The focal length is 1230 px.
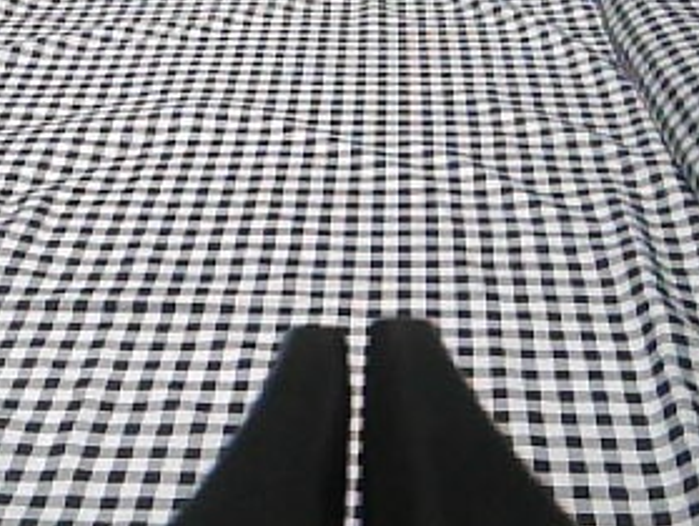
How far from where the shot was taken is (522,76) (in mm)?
1163

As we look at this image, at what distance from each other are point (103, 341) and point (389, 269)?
0.686 feet

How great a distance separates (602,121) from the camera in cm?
107.9

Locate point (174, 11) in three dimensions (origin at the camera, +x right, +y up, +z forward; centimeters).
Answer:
(-19.1, 27.3, 132.6)

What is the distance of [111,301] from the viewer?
888 millimetres

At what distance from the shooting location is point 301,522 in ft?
0.278

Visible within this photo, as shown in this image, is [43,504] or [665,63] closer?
[43,504]

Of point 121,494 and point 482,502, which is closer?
point 482,502

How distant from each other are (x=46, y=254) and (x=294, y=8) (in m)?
0.496

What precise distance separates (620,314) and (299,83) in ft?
1.435

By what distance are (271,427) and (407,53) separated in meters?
1.135

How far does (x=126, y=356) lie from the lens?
0.836 metres

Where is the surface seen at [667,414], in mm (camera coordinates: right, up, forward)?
(191, -90, 766)

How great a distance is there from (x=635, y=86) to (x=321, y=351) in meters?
1.051

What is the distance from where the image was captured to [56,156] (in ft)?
3.485

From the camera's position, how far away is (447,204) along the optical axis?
38.56 inches

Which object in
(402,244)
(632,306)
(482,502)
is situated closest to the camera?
(482,502)

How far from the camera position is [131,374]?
0.820m

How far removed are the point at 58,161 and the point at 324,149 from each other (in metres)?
0.227

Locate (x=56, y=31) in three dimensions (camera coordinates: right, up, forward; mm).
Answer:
(-308, 242, 1285)

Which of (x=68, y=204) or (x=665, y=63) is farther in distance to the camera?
(x=665, y=63)

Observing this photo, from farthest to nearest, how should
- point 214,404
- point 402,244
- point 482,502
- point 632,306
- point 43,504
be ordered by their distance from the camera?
point 402,244 > point 632,306 > point 214,404 > point 43,504 > point 482,502

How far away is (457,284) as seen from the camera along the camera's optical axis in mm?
892
